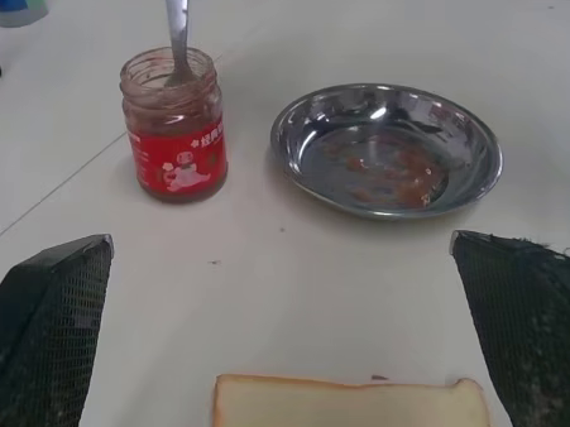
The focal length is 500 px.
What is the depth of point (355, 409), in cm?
19.8
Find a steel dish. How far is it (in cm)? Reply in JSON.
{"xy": [387, 150], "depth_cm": 33.7}
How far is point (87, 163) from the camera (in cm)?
34.3
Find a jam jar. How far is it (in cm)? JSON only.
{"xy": [172, 124], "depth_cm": 27.2}
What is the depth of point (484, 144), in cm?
30.8
